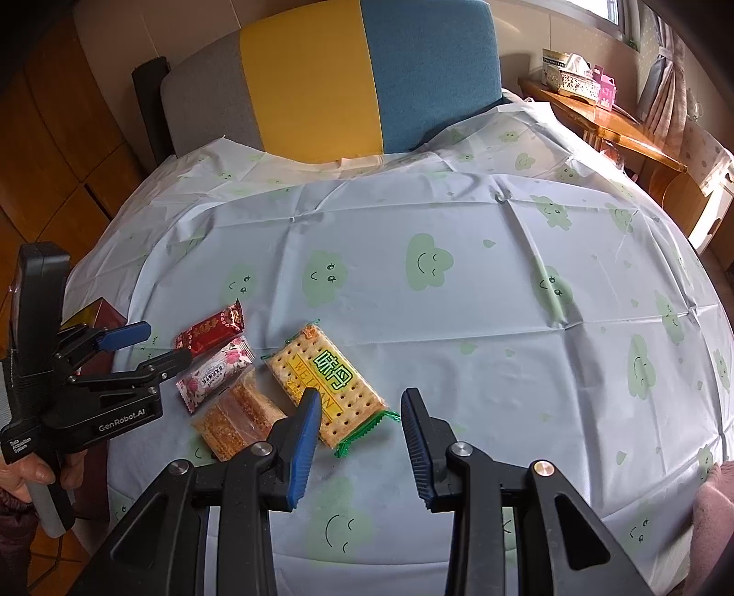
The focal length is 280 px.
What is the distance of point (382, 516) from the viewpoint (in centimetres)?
15.1

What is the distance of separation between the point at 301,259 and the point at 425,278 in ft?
0.41

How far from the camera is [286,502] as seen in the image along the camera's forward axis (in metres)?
0.06

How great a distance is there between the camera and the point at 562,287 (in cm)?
21.4

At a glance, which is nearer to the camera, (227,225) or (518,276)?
(518,276)

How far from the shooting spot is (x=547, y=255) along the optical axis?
0.23m

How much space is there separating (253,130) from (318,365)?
857mm

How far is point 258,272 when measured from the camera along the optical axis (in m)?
0.28

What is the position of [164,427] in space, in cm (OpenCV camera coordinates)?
(-18.2, 9.9, 20.1)

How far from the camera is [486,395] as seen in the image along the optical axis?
0.602ft

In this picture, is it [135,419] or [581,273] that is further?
[581,273]

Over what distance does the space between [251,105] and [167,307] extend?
741 mm

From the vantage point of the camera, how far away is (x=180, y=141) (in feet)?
2.31

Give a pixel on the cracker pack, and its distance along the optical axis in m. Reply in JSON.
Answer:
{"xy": [328, 383], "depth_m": 0.189}

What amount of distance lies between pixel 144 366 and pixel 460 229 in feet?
0.99

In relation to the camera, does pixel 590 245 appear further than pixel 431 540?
Yes

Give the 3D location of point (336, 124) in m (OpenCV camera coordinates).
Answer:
(-0.070, -0.572, 0.677)

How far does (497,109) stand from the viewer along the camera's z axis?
0.52m
